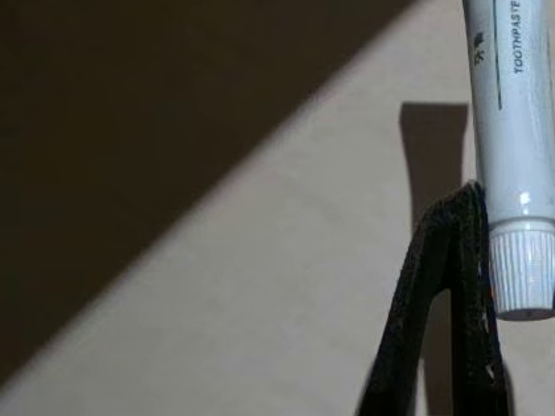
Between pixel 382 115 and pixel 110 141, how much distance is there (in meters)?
0.065

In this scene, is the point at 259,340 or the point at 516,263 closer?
the point at 516,263

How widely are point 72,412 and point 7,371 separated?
0.055ft

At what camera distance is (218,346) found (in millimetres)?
191

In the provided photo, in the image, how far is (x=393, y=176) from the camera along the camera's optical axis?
8.06 inches

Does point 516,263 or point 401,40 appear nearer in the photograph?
point 516,263

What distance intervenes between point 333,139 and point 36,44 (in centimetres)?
7.7

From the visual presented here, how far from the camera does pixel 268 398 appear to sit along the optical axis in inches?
7.32

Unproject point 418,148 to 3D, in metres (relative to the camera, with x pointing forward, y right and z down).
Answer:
(0.207, 0.034, -0.014)

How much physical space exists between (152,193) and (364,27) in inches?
2.67

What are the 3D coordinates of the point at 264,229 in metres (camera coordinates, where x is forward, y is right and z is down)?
(0.202, -0.002, 0.005)

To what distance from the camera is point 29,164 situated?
0.213m

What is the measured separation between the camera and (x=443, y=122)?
0.688 ft

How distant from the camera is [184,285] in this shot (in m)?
0.198

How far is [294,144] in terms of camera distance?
0.690 ft

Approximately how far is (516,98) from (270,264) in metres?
0.092

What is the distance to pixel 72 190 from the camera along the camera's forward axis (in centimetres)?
21.0

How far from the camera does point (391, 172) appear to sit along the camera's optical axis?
205mm

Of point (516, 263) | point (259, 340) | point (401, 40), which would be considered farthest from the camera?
point (401, 40)

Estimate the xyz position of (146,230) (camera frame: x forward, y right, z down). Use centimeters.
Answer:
(20.4, -2.9, 0.5)

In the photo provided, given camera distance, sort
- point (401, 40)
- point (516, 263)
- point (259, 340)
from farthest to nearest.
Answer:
point (401, 40) → point (259, 340) → point (516, 263)

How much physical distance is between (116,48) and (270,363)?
3.51 inches
